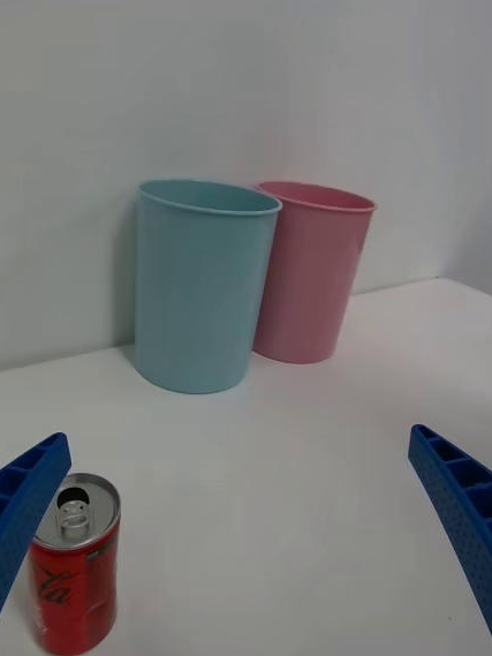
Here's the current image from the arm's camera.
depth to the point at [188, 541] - 35.4 cm.
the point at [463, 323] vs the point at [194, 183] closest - The point at [194, 183].
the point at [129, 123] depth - 49.9 cm.
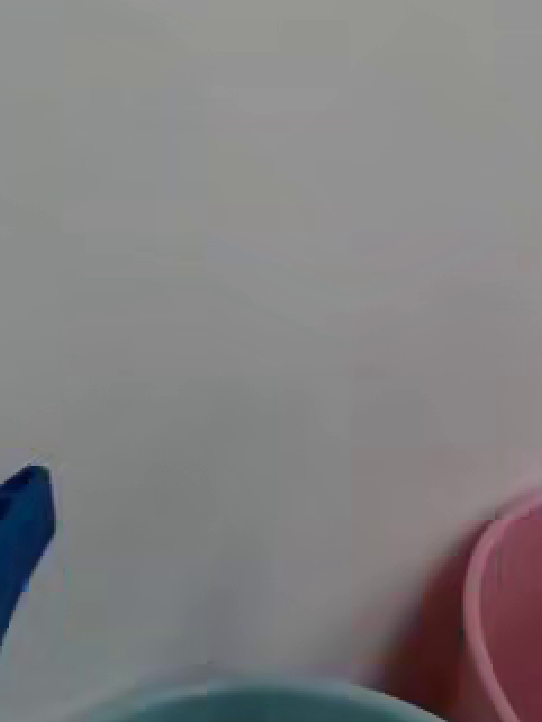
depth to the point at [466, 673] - 27.2 cm.
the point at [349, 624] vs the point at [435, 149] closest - The point at [435, 149].
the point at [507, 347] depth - 27.7 cm.
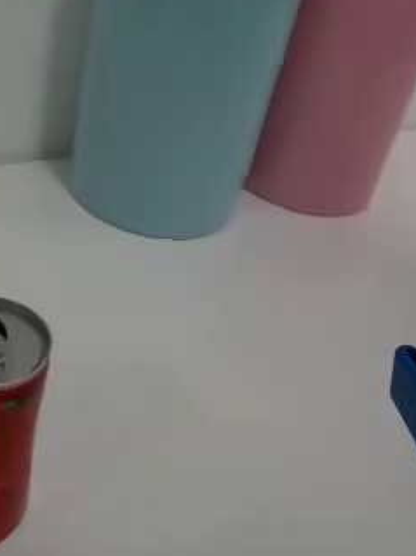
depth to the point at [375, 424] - 42.9 cm.
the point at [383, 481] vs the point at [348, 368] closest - The point at [383, 481].
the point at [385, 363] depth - 48.2 cm.
